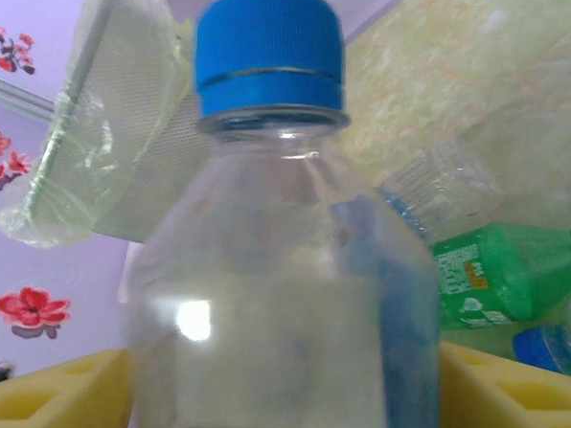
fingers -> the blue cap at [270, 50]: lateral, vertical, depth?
It's 0.1cm left, 7.1cm up and 0.8cm forward.

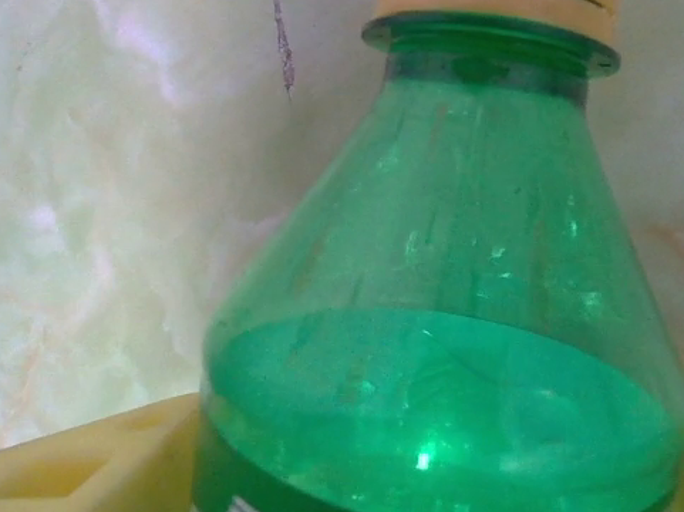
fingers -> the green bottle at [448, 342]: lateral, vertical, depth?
It's 0.1cm right, 3.9cm up and 2.8cm back.

